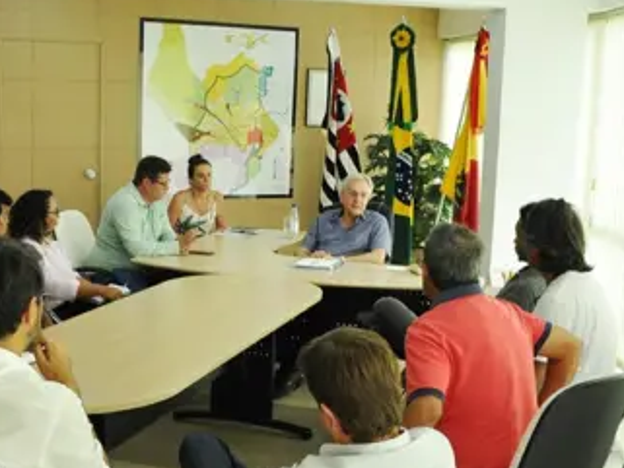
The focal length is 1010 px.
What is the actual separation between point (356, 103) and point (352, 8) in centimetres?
78

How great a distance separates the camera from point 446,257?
9.39ft

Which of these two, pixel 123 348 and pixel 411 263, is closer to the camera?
pixel 123 348

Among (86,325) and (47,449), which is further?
(86,325)

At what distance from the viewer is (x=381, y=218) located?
5.99 metres

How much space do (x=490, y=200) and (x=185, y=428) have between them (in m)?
2.84

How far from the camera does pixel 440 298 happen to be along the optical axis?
2.88 m

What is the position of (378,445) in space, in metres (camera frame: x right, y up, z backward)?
(0.13, -0.42, -1.98)

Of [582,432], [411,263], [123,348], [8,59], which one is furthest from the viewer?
[8,59]

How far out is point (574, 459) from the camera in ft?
8.91

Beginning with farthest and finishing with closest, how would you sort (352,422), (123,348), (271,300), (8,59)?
(8,59) → (271,300) → (123,348) → (352,422)

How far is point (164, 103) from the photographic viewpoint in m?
8.19

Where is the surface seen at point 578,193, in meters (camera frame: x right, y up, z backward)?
(1.80, 0.27, -7.09)

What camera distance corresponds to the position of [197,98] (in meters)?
8.30

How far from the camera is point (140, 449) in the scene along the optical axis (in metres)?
4.66

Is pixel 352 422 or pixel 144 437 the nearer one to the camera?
pixel 352 422

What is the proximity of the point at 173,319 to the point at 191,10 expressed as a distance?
4804mm

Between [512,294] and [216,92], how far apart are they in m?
5.28

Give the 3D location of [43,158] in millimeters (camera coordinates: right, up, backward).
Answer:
(-2111, 601, -7834)

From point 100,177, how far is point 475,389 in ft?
19.0

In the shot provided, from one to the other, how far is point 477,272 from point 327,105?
5264 mm

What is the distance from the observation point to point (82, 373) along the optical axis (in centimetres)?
303

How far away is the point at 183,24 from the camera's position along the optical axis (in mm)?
8180
